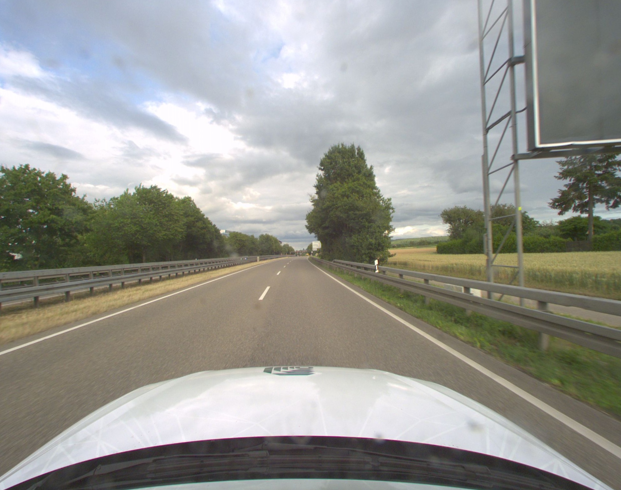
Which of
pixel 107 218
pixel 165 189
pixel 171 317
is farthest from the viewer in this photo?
pixel 165 189

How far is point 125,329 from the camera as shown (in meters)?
5.90

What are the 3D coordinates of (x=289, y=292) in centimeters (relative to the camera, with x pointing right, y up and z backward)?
(-87, -184, -1182)

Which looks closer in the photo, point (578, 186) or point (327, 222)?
point (327, 222)

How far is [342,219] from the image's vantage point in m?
28.0

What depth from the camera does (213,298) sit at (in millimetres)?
10164

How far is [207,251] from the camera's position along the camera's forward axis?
6914 cm

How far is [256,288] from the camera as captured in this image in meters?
13.1

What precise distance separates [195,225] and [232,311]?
50.3m

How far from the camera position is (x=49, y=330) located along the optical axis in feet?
19.1

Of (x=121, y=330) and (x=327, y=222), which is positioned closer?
(x=121, y=330)

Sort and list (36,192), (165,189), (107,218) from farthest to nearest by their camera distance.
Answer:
(165,189) > (107,218) > (36,192)

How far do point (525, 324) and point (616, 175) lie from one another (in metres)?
46.1

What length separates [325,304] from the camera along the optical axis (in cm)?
885

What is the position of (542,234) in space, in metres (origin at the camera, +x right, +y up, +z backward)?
(34.08, 1.39, -48.63)

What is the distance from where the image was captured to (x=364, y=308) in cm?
831

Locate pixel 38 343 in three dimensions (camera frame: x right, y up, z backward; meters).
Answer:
(-4.74, -1.70, -4.86)

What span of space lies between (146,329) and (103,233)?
34.1 metres

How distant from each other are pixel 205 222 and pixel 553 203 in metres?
51.6

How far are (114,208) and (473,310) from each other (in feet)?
126

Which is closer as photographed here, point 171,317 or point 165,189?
point 171,317

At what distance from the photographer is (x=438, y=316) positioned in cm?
716

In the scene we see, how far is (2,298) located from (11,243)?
19767mm
